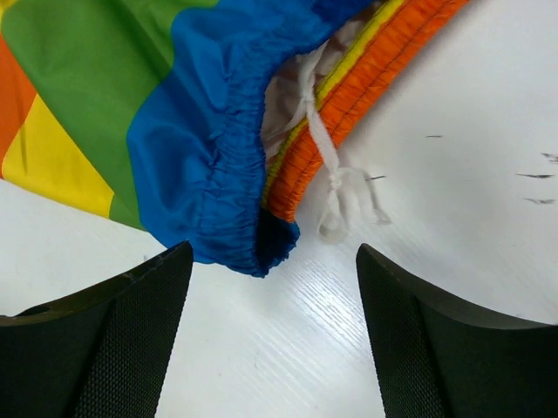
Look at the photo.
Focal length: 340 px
From the lens, the spot at pixel (384,315) is about 10.6 centimeters away.
In terms of distance to the camera, between the spot at pixel (205,212) and the spot at pixel (518,167) the larger belongs to the spot at pixel (518,167).
In camera coordinates, the spot at pixel (346,153) has a depth of 19.6 centimeters.
The spot at pixel (360,69) is at a depth of 14.9 centimeters.
